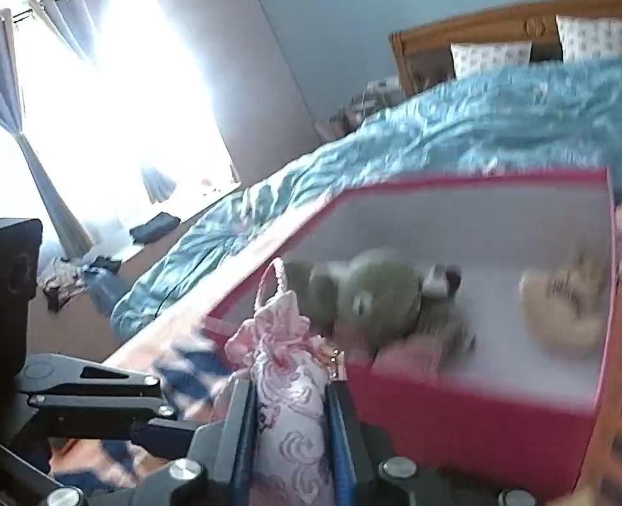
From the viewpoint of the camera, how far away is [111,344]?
6.612ft

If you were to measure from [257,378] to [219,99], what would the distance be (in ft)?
8.727

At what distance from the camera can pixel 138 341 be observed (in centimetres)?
56.3

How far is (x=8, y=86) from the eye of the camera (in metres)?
1.736

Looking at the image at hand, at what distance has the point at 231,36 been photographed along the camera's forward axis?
8.127 ft

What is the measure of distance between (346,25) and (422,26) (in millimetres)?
560

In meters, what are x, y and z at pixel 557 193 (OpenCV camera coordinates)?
(0.216, -0.057, 0.301)

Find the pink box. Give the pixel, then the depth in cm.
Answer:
(494, 418), 16.0 cm

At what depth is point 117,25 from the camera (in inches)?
83.32

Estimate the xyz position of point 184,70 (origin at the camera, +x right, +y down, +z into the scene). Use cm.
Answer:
(-81.3, -123.0, 237.1)

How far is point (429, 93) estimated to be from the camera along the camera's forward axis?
1751 millimetres

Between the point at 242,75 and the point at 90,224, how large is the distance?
4.660 ft

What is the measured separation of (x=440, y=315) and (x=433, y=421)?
0.110 metres

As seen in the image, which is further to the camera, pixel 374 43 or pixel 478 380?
pixel 374 43

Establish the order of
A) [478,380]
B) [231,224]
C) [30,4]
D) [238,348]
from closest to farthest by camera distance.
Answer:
[238,348] < [478,380] < [231,224] < [30,4]

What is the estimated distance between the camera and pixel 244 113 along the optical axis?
8.552 ft

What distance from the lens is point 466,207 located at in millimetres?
373

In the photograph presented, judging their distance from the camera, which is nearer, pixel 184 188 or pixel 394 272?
pixel 394 272
